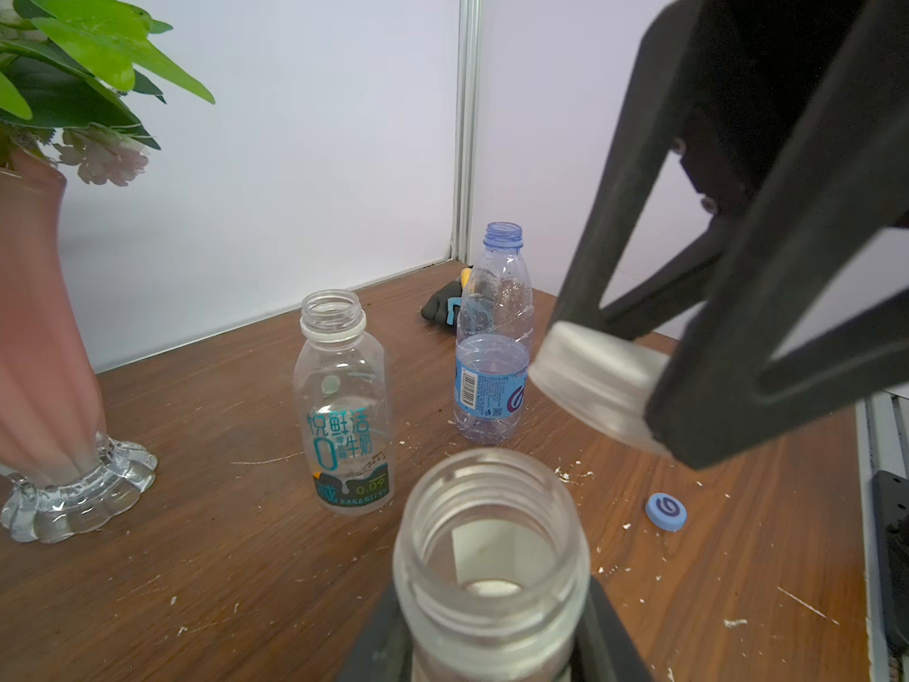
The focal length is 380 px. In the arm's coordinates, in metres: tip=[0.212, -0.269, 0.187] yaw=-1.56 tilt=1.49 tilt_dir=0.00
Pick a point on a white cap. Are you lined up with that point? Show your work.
White cap: at (593, 378)
Spot straight below the gripper: below the picture
Gap right in the picture ≈ 0.019 m
Gap up in the picture ≈ 0.009 m
Picture right, in the arm's axes = (cos(yaw), sin(yaw)) = (cos(-1.56), sin(-1.56)) = (0.011, -1.000)
Picture up, in the arm's axes = (-sin(yaw), cos(yaw)) = (1.000, 0.011)
Move = gap right × picture right + gap up × picture up = 0.019 × (0.011, -1.000) + 0.009 × (1.000, 0.011) = (0.009, -0.019) m
Target = tip + move = (0.212, -0.269) + (0.009, -0.019) = (0.221, -0.288) m
Length of the move = √(0.009² + (-0.019)²) = 0.021 m
Lined up (within 0.02 m)? 0.021 ≥ 0.02, so no
